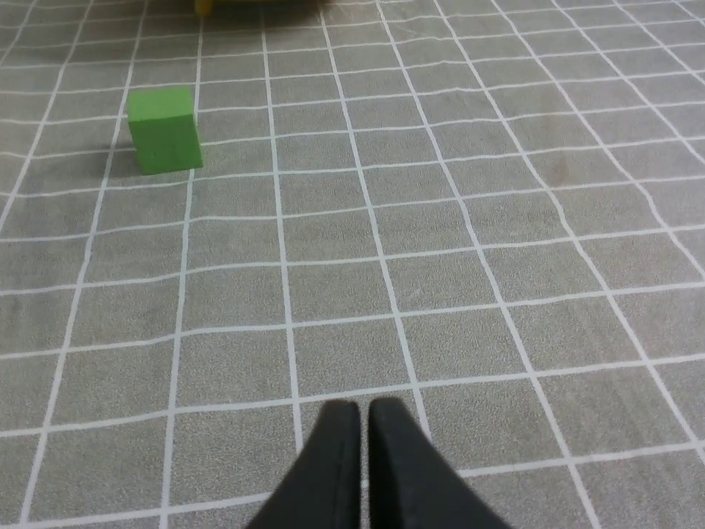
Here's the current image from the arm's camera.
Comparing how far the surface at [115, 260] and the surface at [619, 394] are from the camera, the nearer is the surface at [619, 394].
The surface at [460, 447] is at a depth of 0.249 m.
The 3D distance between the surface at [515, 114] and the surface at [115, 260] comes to 0.264 m.
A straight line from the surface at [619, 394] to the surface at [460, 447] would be 0.070 m long.
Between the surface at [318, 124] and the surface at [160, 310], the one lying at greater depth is the surface at [318, 124].
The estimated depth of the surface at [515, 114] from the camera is 0.434 m.
